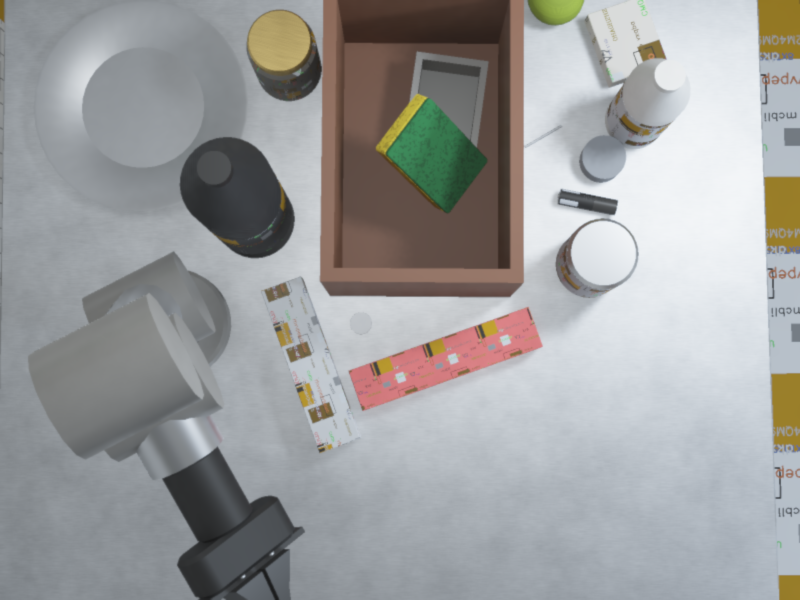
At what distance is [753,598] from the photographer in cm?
139.2

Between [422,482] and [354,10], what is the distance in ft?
1.68

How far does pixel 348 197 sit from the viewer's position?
1.43 m

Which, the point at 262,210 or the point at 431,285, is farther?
the point at 431,285

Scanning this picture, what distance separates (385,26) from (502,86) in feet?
0.47

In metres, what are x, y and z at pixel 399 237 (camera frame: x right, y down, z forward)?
(-0.001, -0.070, 1.424)

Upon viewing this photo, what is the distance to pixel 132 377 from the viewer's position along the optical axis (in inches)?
36.35

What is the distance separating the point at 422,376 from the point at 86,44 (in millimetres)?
530

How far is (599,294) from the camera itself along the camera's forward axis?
1.38 metres

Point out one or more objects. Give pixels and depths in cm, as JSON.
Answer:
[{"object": "battery", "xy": [587, 202], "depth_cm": 141.1}, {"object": "sponge", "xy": [432, 153], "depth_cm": 132.0}]

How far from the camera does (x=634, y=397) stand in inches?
55.55

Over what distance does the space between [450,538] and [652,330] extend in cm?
32.0

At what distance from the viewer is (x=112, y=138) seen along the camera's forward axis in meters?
1.43

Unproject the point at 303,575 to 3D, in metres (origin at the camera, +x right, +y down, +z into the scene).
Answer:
(-0.105, 0.301, 1.397)

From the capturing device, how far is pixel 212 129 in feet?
4.69

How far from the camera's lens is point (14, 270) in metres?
1.43

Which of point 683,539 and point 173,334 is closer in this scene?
point 173,334
